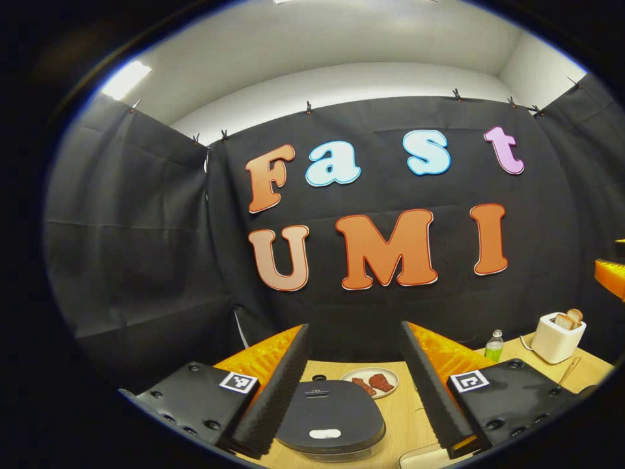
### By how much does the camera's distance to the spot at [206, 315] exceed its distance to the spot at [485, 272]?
12.2 in

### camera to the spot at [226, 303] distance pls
40.6 in

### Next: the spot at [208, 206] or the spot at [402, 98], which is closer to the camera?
the spot at [402, 98]

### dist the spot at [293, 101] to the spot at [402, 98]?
24.6 in

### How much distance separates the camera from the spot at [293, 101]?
40.0 in

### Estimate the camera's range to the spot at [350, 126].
33.3 in

